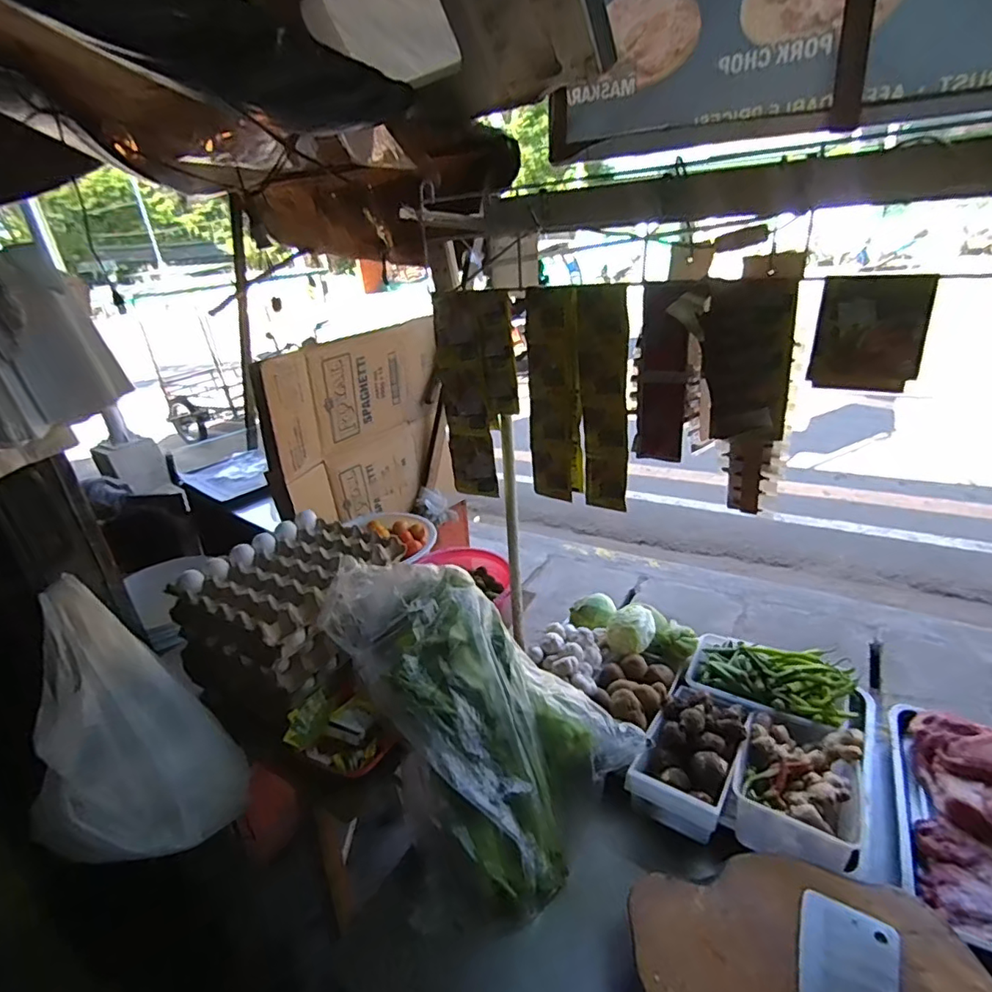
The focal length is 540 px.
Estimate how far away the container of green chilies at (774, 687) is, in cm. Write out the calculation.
Edges: (691, 659), (862, 709)
True size ≈ 32.7 cm
Size in pixels = √((862 − 691)² + (709 − 659)²) = 178 px
Depth = focal length × true size ÷ size in pixels = 540 × 32.7 ÷ 178 = 99.2 cm
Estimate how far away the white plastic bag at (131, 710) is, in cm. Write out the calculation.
Edges: (75, 576), (75, 861)
True size ≈ 37.2 cm
Size in pixels = 861 − 576 = 285 px
Depth = focal length × true size ÷ size in pixels = 540 × 37.2 ÷ 285 = 70.5 cm
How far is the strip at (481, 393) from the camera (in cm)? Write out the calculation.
Edges: (467, 289), (490, 496)
True size ≈ 33.5 cm
Size in pixels = √((490 − 467)² + (496 − 289)²) = 208 px
Depth = focal length × true size ÷ size in pixels = 540 × 33.5 ÷ 208 = 87.0 cm
